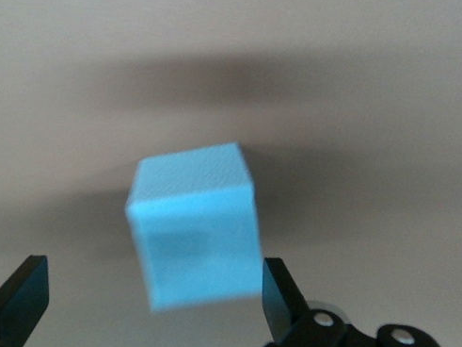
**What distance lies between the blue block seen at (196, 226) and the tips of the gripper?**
Approximately 2.5 cm.

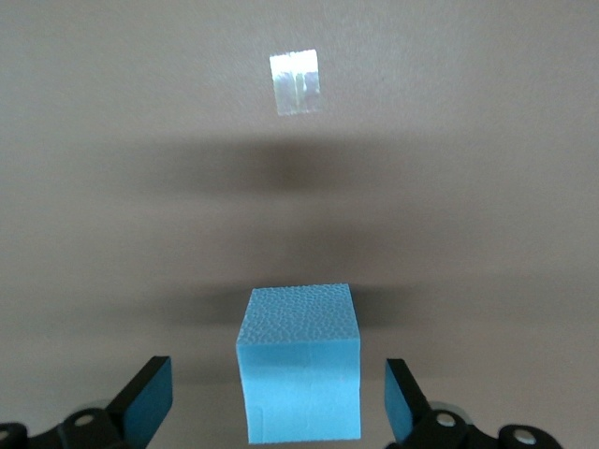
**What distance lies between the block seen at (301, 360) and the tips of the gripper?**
Approximately 1.8 cm.

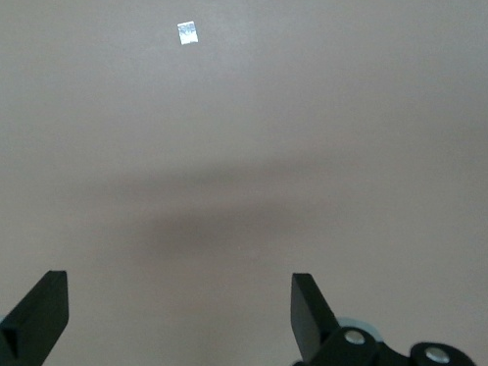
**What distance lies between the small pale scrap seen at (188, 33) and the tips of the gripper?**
Approximately 44.3 cm.

